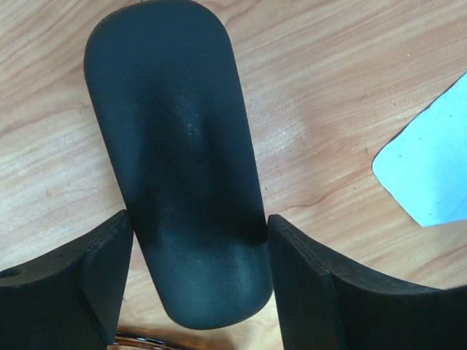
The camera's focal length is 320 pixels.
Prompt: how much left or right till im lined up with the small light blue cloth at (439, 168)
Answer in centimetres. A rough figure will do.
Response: right 14

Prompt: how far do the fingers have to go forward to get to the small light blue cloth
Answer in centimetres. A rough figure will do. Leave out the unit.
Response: 5

